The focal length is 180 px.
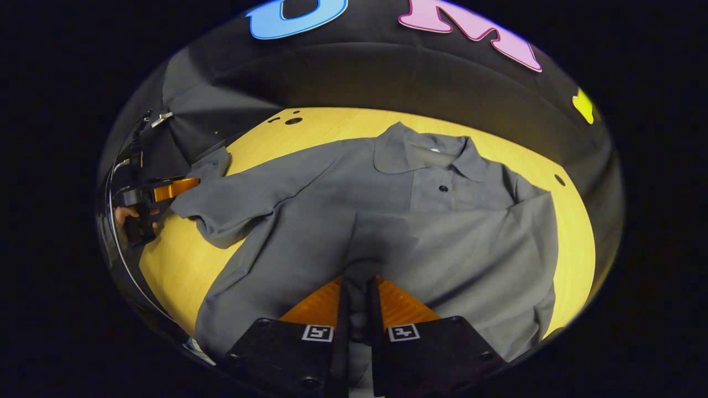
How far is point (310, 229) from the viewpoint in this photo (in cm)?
20.6

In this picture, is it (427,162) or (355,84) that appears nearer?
(427,162)

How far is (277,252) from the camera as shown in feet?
0.60

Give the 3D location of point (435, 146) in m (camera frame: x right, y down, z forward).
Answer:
(0.159, -0.130, 0.311)

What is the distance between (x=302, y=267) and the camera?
0.17 metres

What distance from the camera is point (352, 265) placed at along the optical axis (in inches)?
6.53

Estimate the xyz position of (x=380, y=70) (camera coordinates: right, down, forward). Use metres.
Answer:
(0.062, -0.374, 0.316)

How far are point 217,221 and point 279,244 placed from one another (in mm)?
104

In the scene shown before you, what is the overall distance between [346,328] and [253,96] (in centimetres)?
70.5

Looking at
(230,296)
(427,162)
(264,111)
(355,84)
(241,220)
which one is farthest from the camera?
(264,111)

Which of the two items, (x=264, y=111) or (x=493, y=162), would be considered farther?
(x=264, y=111)

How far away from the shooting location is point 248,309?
122mm

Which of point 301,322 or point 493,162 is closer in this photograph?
point 301,322

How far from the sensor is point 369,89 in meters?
0.39

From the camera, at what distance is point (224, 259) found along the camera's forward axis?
177 mm

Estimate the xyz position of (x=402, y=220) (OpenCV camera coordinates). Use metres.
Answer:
(0.057, 0.023, 0.207)

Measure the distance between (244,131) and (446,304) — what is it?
726 mm

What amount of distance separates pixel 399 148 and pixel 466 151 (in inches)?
5.49

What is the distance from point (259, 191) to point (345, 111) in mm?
378

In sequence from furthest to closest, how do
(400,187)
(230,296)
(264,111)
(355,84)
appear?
1. (264,111)
2. (355,84)
3. (400,187)
4. (230,296)

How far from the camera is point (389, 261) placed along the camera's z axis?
0.555 feet

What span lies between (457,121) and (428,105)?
103 millimetres

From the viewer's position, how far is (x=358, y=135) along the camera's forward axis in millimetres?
360
